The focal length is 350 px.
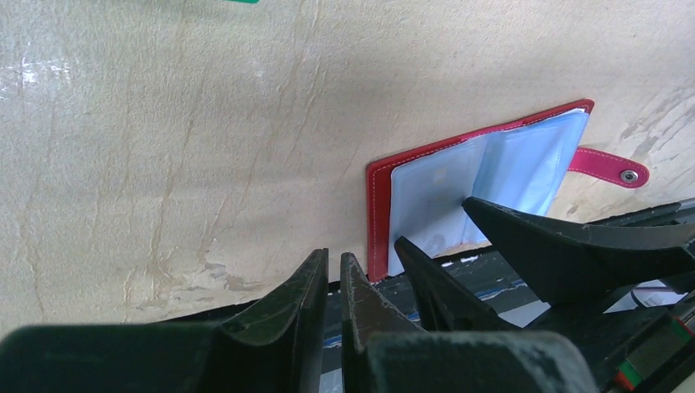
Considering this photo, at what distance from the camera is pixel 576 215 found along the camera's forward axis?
0.331 m

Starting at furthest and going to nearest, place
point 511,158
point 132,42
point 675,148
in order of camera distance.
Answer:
point 675,148
point 511,158
point 132,42

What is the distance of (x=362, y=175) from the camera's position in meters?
0.189

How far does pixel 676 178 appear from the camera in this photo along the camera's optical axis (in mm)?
373

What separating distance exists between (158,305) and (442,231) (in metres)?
0.178

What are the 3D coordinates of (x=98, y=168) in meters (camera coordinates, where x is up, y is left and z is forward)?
(0.012, 0.096, 0.132)

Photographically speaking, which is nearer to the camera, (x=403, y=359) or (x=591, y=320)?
(x=403, y=359)

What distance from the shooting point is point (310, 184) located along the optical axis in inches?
7.01

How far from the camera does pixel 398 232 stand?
220 millimetres

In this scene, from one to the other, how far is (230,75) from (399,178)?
0.328ft

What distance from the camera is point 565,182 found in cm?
28.3

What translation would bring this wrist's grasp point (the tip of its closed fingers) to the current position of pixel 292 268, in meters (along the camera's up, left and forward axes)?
(-0.018, 0.029, 0.066)

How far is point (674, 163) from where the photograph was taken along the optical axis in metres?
0.347

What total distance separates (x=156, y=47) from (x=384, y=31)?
0.085 m

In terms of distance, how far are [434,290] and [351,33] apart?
0.122 m

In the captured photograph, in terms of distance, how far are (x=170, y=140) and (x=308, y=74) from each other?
0.196ft

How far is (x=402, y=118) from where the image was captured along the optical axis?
6.89 inches

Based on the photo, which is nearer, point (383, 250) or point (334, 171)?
point (334, 171)

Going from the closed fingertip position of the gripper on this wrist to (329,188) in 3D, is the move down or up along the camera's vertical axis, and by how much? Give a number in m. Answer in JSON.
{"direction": "up", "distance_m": 0.030}

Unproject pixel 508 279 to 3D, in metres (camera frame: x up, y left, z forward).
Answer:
(-0.079, -0.154, 0.346)

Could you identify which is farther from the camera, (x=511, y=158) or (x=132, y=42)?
(x=511, y=158)

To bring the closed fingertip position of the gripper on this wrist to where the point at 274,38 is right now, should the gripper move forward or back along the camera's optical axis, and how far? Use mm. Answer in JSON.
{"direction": "back", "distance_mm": 20}

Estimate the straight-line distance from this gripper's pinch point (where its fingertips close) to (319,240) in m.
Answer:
0.060

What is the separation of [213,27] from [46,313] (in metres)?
0.154

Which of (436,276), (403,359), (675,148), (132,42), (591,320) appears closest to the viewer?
(403,359)

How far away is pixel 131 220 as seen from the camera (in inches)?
5.93

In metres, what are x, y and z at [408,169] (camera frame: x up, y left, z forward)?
(0.016, -0.030, 0.191)
